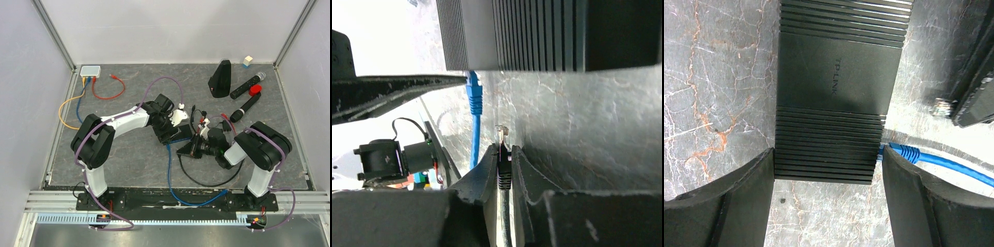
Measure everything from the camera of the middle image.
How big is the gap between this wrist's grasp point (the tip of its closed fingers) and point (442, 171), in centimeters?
32.8

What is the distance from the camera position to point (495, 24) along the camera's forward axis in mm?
95

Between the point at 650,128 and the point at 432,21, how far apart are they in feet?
1.027

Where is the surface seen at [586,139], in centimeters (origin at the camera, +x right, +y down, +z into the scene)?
(3.8, 0.7, 9.3)

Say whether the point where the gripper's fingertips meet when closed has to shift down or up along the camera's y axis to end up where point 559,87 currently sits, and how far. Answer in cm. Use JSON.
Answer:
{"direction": "up", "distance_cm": 3.4}

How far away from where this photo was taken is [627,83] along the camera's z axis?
0.071m

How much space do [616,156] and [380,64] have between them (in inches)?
27.13

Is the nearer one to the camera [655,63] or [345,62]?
[655,63]

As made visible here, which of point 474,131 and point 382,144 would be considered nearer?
point 474,131

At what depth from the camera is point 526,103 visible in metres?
0.130

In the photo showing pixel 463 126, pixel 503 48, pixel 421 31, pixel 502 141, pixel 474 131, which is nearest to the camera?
pixel 503 48

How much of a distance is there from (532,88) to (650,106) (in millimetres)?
64

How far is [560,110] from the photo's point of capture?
0.104 meters

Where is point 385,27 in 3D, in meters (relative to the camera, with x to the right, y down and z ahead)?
(-0.295, -0.255, 0.600)

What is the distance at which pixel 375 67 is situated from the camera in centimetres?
63.4

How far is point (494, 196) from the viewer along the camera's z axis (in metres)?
0.067

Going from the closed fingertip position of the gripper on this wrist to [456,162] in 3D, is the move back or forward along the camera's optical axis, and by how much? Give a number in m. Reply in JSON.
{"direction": "forward", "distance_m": 0.205}

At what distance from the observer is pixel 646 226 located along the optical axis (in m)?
0.029

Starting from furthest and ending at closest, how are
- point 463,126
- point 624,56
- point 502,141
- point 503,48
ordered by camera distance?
point 463,126 → point 502,141 → point 503,48 → point 624,56

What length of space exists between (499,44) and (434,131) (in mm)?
447

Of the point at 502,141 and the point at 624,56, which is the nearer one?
the point at 624,56

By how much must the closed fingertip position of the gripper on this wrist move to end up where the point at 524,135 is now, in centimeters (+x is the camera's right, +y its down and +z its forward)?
(1.2, -1.0, -1.0)

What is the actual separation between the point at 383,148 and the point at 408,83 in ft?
1.163

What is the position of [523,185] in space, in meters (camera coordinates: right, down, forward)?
(0.010, 0.023, 0.081)

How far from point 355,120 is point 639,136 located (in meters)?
0.162

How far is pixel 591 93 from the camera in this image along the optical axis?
8.6cm

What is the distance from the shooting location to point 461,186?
0.265 ft
